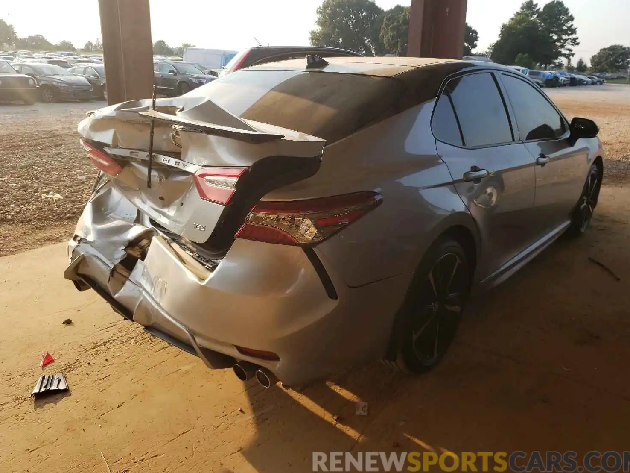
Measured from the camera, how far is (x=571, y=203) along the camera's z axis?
4.49 metres

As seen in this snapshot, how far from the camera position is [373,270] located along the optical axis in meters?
2.17

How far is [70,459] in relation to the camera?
7.49 feet

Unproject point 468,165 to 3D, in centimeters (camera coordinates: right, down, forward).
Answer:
(83, -38, 276)

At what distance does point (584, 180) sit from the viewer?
467 cm

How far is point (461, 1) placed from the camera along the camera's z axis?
8.97 metres

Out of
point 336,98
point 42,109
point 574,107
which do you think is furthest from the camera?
point 574,107

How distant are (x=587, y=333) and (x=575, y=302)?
0.47 metres

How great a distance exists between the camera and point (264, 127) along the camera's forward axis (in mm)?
2244

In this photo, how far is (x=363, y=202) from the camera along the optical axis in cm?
213

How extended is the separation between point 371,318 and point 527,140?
208 cm

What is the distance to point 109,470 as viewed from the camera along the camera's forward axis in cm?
222

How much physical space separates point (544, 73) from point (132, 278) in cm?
4648

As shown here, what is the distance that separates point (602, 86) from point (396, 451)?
54.6 m

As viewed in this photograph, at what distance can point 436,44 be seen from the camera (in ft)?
30.4

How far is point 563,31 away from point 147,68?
8536cm

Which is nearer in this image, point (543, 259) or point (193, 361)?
point (193, 361)

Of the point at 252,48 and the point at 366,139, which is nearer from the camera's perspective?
the point at 366,139

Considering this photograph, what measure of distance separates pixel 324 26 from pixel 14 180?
2554 inches

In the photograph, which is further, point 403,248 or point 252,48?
point 252,48

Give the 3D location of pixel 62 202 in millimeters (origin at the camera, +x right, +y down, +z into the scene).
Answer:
(-3018, -408, 6160)

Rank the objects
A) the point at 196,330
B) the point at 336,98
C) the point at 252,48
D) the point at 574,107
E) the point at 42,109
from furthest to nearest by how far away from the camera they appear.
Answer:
1. the point at 574,107
2. the point at 42,109
3. the point at 252,48
4. the point at 336,98
5. the point at 196,330

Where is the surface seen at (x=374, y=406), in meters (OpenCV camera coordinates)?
(0.31, 0.87, 2.64)
